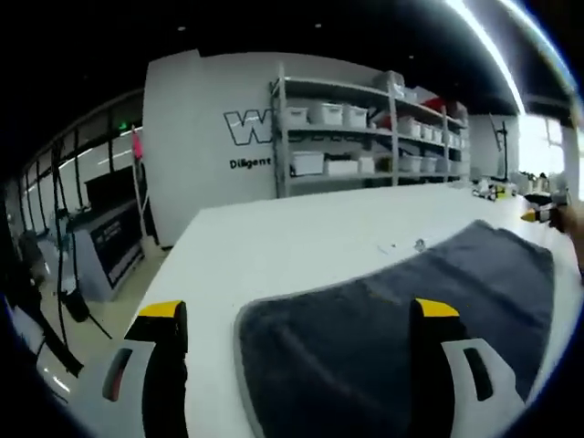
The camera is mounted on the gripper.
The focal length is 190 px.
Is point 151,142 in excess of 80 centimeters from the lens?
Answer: Yes
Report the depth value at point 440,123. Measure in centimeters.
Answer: The camera is 284.9 centimeters from point 440,123.
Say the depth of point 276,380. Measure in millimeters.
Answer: It's 125 millimeters away.
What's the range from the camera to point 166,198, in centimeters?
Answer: About 204.1 centimeters.
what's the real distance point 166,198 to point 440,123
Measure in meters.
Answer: Around 5.051 meters, point to point.
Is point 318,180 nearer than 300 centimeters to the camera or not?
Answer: Yes
